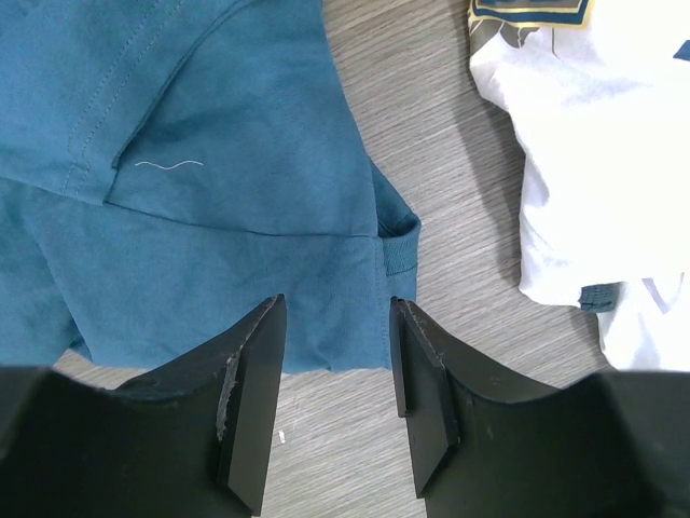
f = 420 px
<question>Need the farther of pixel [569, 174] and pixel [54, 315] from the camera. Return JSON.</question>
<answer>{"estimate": "pixel [54, 315]"}</answer>
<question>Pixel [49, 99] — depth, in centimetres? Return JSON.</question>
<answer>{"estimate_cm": 17.3}</answer>
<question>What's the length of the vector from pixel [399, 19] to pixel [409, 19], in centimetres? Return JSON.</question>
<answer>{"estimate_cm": 0.5}</answer>
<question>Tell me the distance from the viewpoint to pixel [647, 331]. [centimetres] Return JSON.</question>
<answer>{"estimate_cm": 20.4}</answer>
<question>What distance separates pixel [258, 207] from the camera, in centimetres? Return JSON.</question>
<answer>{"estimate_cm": 20.6}</answer>
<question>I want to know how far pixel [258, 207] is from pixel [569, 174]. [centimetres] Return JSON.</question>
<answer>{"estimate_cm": 13.9}</answer>
